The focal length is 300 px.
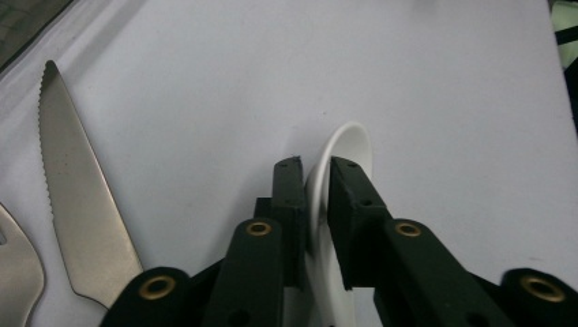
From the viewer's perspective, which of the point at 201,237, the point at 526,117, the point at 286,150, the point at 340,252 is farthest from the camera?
the point at 526,117

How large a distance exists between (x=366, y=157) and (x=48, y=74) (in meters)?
0.14

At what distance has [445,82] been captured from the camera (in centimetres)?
16.0

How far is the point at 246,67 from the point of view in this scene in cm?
14.7

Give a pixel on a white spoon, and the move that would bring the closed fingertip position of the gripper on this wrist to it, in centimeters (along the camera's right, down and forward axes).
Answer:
(318, 207), offset (0.0, 0.7, -2.0)

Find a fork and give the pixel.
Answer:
(17, 271)

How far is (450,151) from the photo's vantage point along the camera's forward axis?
141mm

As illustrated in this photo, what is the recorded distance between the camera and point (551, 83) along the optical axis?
17.0cm

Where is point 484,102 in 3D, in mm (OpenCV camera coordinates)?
(105, -33, 158)

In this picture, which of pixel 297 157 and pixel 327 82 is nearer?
pixel 297 157

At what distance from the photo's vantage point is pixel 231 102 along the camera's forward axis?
137mm

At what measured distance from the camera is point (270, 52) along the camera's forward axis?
15.4cm

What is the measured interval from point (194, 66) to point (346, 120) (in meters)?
0.08

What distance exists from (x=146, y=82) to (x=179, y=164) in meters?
0.05

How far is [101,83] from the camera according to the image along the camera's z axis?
0.13 meters

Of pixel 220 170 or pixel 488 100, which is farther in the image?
pixel 488 100

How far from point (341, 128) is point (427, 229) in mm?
62

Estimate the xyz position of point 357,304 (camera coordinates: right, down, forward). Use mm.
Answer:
(21, 43, 90)

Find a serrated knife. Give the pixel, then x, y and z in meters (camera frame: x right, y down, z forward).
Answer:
[75,184], at (-0.078, 0.008, 0.107)

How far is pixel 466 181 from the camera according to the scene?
0.14 metres
